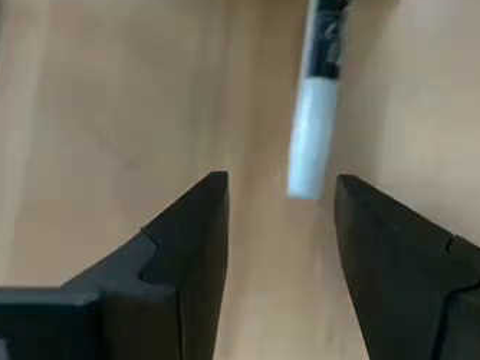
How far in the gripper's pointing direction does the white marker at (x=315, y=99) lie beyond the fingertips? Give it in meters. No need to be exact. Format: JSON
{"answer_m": 0.02}
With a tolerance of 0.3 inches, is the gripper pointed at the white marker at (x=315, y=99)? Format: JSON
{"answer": false}
